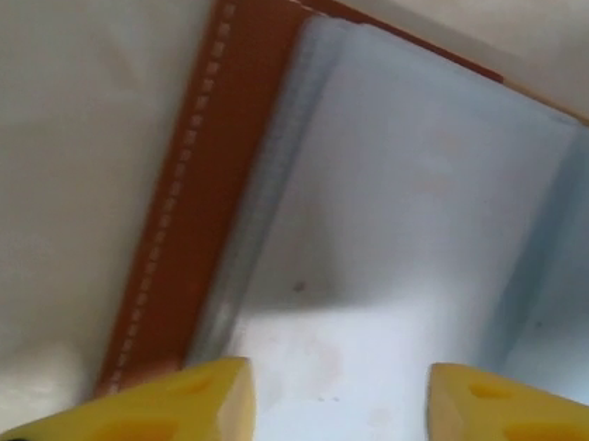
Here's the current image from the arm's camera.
* **the brown card holder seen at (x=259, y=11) left/right from fingers (inches):** 0.5 to the left
* **the brown card holder vertical offset from gripper line, end-effector frame (inches):** 2.3 up
* **the brown card holder along-axis offset from the jaw tips (inches):** 1.0
